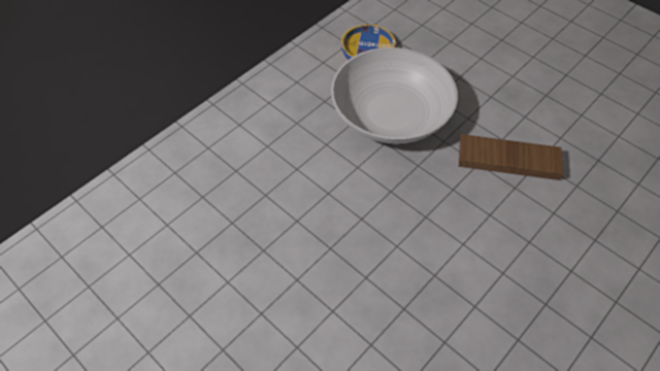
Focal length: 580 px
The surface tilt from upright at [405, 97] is 88°.
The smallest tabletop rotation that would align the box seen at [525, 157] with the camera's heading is 80°.
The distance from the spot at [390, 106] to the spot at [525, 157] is 0.191 m.
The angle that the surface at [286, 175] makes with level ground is 0°.
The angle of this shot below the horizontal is 55°.
